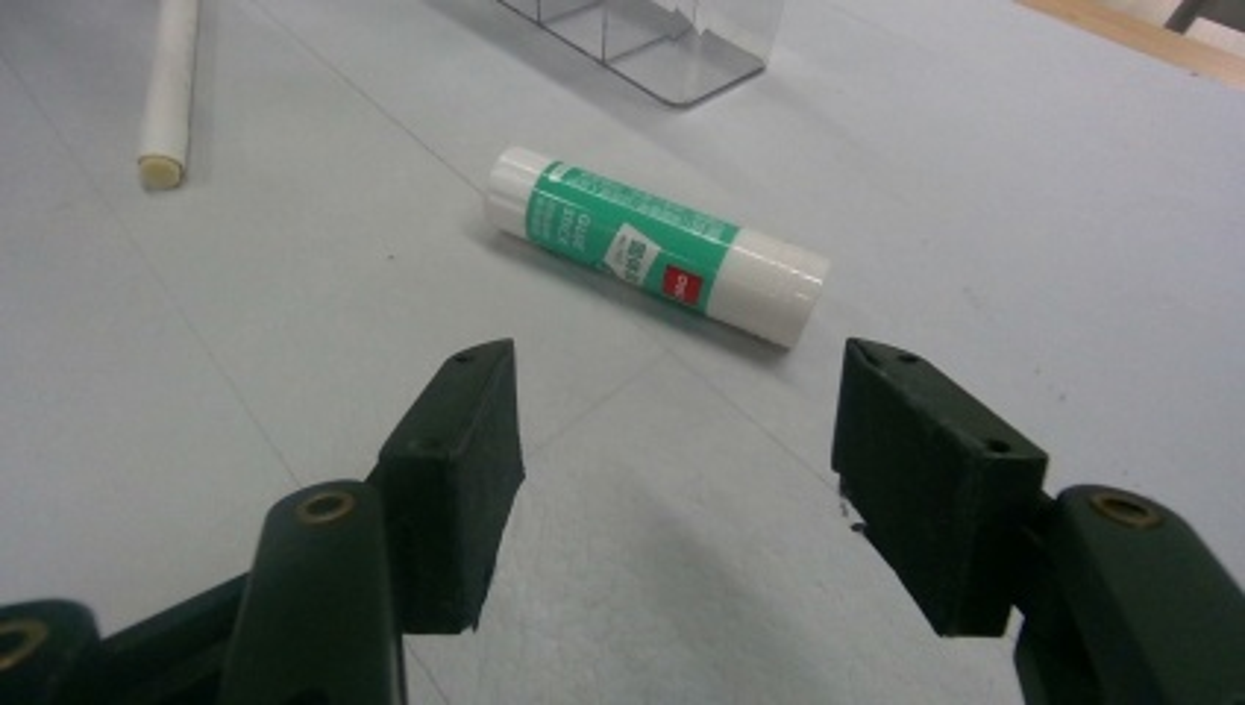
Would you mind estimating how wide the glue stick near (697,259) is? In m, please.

0.023

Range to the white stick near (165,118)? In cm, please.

20.7

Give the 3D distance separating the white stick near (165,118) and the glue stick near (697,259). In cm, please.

18.1

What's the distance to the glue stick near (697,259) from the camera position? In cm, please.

16.5

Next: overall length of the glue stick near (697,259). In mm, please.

94

